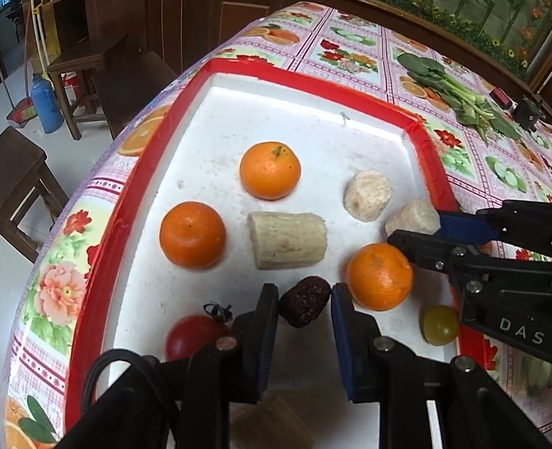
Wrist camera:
<question>Which lies at a shorter distance from the camera: pixel [244, 350] or pixel [515, 105]?</question>
<answer>pixel [244, 350]</answer>
<question>How far is pixel [515, 105] from pixel [257, 129]?</question>
<answer>around 25.8 inches</answer>
<question>So how far away from us is pixel [257, 129] in this picture?</question>
<answer>around 7.9 inches</answer>
<question>Estimate how far from the lens pixel [281, 99] is.</question>
<answer>around 8.7 inches</answer>
<question>Any idea how far pixel [244, 350] is from pixel [281, 99]?</question>
<answer>around 8.2 inches</answer>
<question>in the picture how much farther away pixel [468, 44] is than pixel [504, 320]</question>
<answer>around 29.5 inches</answer>
<question>what's the real distance pixel [504, 320] to pixel [468, 44]</question>
<answer>around 55.4 inches</answer>
